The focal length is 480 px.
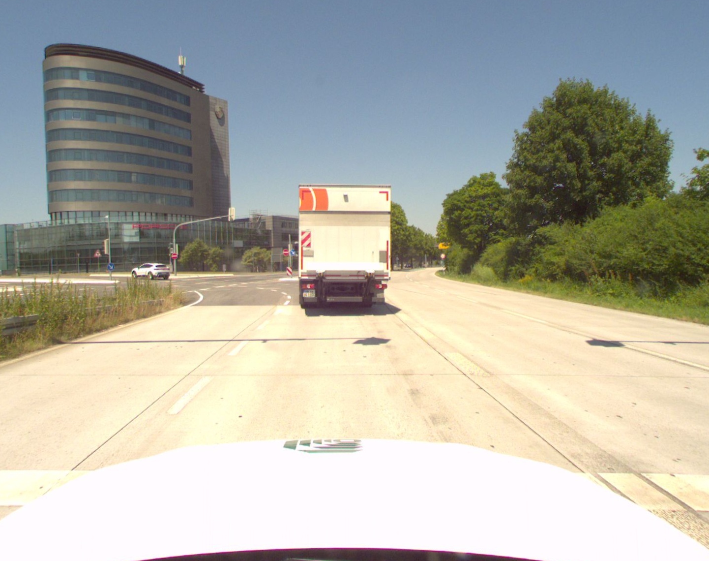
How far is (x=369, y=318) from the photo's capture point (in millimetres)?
12825

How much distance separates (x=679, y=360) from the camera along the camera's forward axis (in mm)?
7927

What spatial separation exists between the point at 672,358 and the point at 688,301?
1092 cm

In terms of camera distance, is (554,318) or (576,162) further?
(576,162)

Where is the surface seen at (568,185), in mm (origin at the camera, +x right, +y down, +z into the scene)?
(13517, -6040, 31495)

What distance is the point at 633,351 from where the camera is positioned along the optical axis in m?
8.59

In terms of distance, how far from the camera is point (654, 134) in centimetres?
3120

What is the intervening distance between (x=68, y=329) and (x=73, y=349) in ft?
5.16

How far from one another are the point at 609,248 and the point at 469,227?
35.4 meters

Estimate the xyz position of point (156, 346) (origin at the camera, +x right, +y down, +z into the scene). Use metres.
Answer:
(-3.69, 1.19, 8.61)

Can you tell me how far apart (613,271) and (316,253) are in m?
15.4

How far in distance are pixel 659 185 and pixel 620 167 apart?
308 centimetres

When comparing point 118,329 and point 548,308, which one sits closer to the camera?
point 118,329

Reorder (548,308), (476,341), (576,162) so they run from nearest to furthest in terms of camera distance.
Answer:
(476,341), (548,308), (576,162)

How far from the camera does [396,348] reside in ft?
27.9

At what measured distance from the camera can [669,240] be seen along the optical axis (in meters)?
18.6

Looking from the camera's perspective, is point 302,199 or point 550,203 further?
point 550,203

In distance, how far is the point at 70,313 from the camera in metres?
9.75

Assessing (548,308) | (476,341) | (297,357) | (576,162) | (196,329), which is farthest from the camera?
(576,162)

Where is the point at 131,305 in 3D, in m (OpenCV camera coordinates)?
(-6.30, 0.71, 12.93)

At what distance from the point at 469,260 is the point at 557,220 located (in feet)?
72.7

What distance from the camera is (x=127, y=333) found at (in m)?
10.1

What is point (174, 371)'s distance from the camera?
661cm
